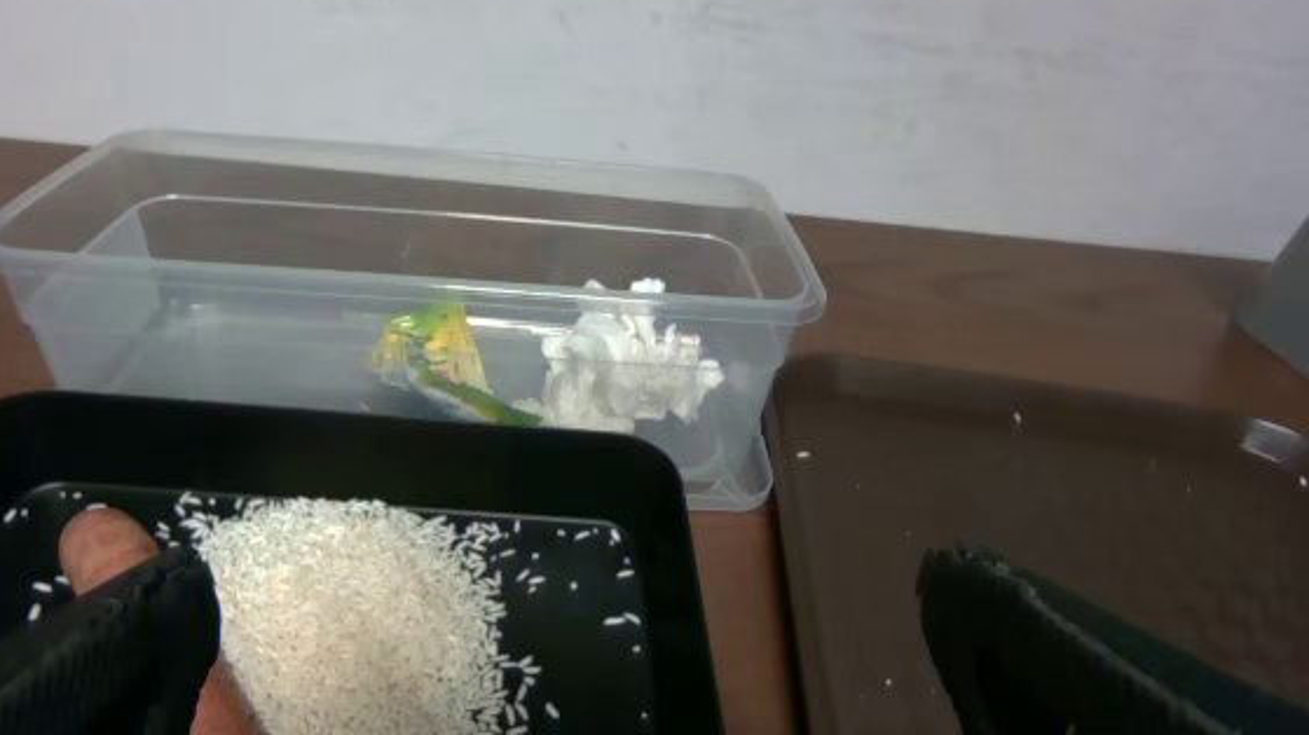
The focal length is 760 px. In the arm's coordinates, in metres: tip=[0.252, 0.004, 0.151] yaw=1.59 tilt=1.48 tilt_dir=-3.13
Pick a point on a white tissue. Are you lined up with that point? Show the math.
White tissue: at (631, 375)
Where the gripper would land, going straight down: below the image
Gap right in the image ~ 0.036 m
Gap up in the image ~ 0.181 m
Image right, in the arm's axes = (cos(yaw), sin(yaw)) = (cos(1.59), sin(1.59)) = (-0.019, 1.000)
Image up, in the arm's axes = (-sin(yaw), cos(yaw)) = (-1.000, -0.019)
Move = gap right * image right + gap up * image up = 0.036 * (-0.019, 1.000) + 0.181 * (-1.000, -0.019) = (-0.182, 0.033) m
New position = tip + move = (0.252, 0.004) + (-0.182, 0.033) = (0.070, 0.037) m
Distance to move = sqrt((-0.182)**2 + 0.033**2) = 0.185 m
Lined up (within 0.02 m)? 0.185 >= 0.02, so no
